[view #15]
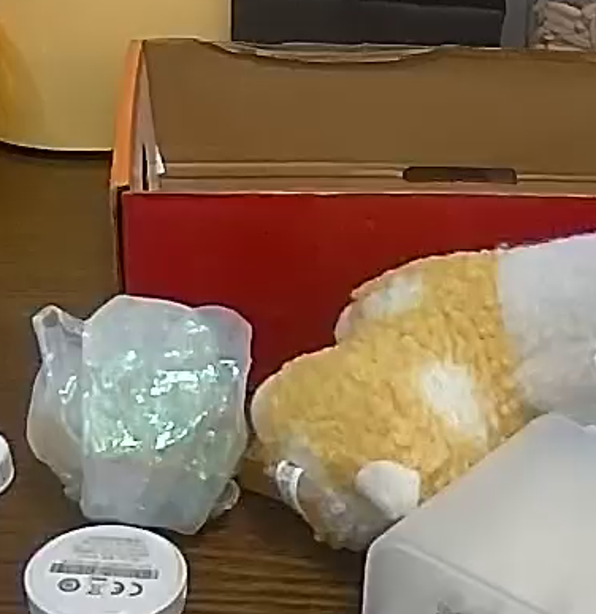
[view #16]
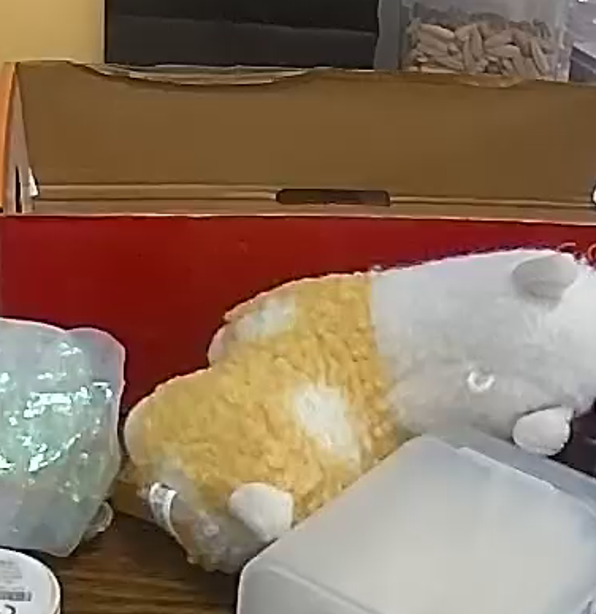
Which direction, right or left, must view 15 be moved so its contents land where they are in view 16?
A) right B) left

B) left

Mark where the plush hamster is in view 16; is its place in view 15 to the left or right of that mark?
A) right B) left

A) right

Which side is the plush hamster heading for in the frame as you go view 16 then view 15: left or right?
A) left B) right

B) right

